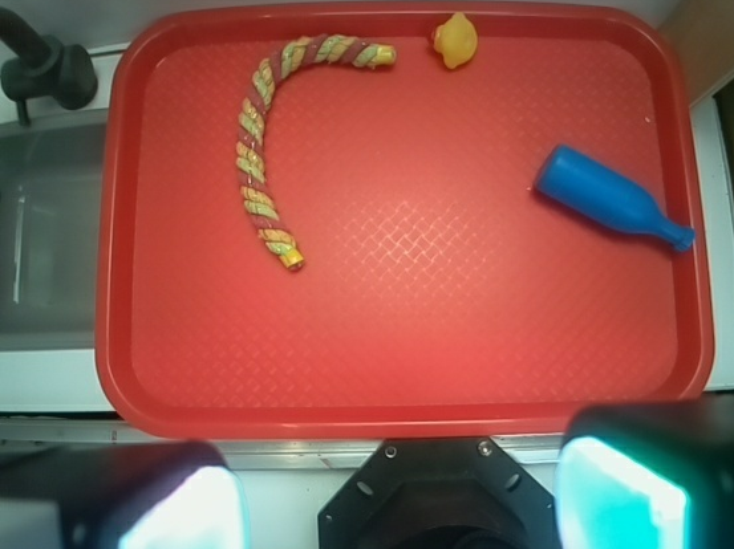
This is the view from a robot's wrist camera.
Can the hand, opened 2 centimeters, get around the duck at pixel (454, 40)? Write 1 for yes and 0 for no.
0
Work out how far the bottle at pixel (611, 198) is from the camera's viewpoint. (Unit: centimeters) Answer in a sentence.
The camera sees the bottle at pixel (611, 198) at a depth of 27.9 centimeters.
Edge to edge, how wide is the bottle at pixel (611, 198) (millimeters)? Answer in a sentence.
The estimated width of the bottle at pixel (611, 198) is 34 millimeters.
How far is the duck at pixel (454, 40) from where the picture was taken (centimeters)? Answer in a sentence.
Along the camera's viewing axis, the duck at pixel (454, 40) is 29.3 centimeters out.
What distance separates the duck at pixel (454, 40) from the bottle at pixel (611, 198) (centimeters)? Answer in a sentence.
In the real scene, the duck at pixel (454, 40) and the bottle at pixel (611, 198) are separated by 15.1 centimeters, point to point.
